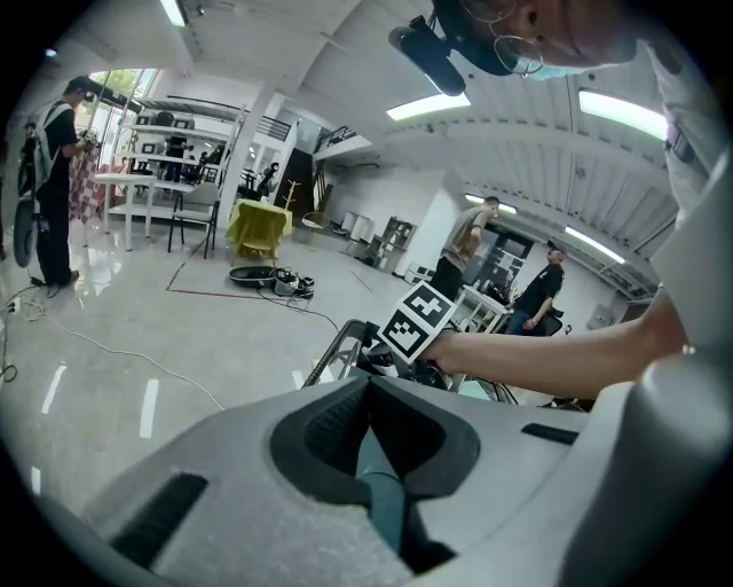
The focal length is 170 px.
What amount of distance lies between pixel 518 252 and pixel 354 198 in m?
5.052

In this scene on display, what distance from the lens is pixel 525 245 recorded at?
3562 mm

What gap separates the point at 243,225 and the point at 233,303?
871mm

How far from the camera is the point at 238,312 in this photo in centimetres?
107.8

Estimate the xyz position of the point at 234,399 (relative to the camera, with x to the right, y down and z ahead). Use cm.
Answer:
(-62.2, 50.2, 60.6)

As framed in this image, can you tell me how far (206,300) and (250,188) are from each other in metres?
2.974

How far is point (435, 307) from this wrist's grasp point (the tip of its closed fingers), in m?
0.130

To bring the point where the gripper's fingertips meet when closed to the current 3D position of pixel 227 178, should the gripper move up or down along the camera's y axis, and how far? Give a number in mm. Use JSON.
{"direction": "up", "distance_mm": 1822}

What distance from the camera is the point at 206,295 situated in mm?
1035

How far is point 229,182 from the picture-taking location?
6.619ft

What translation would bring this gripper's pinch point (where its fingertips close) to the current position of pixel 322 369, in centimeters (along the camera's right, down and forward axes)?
(-9.3, 9.2, 19.0)

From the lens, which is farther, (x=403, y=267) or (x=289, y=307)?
(x=403, y=267)

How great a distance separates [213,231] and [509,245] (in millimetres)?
6108

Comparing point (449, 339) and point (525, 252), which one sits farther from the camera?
point (525, 252)

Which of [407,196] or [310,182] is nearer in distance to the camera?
[407,196]

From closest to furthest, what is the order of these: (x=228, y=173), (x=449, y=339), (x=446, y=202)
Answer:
(x=449, y=339)
(x=228, y=173)
(x=446, y=202)

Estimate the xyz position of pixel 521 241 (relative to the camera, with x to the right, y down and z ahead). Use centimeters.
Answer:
(408.6, -134.4, 362.0)

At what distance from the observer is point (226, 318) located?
976 mm

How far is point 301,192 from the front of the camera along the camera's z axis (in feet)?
16.992

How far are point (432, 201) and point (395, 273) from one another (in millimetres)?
1755

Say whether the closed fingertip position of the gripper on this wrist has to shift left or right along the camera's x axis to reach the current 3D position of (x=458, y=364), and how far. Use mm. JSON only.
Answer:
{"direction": "right", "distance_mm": 103}

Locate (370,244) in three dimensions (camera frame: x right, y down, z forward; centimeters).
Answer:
(5.4, -112.5, 404.9)

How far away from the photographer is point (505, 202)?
2684mm

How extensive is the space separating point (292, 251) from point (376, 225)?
100.13 inches

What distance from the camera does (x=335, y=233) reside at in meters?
4.217

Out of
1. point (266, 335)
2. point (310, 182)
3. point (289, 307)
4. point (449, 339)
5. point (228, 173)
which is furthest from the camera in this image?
point (310, 182)

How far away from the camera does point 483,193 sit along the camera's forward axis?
9.816 feet
